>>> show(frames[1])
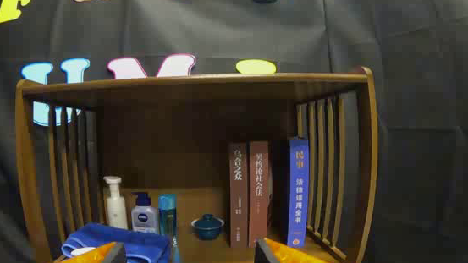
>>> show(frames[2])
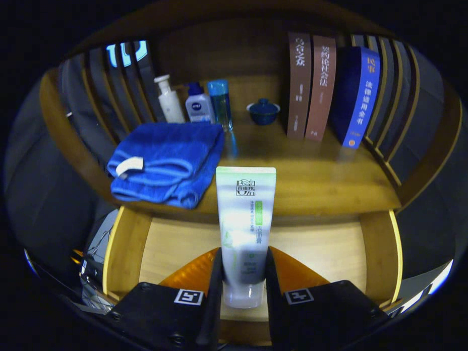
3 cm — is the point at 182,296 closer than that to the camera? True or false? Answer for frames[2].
False.

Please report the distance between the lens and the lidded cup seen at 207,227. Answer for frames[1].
58.1 cm.

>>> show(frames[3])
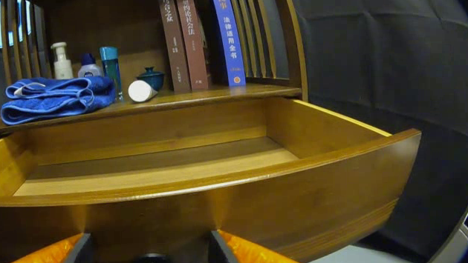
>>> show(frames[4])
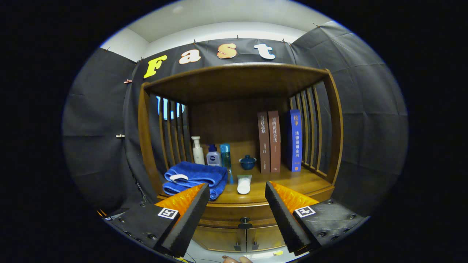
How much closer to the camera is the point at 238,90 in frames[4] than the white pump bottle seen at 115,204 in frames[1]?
11.9 cm.

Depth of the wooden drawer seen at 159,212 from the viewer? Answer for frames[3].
12.3 cm.

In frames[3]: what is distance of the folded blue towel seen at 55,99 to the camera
31.0 cm.

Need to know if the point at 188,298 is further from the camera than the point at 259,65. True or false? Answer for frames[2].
False.

